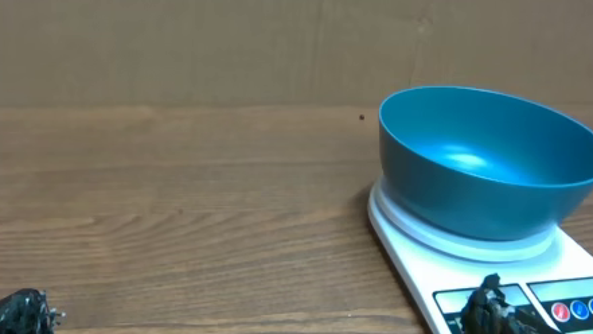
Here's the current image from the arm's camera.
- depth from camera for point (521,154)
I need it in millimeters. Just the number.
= 412
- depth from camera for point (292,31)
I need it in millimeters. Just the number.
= 580
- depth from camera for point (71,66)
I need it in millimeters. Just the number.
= 546
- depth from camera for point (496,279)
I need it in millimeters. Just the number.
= 321
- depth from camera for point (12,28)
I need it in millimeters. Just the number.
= 511
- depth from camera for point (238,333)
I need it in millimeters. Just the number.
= 290
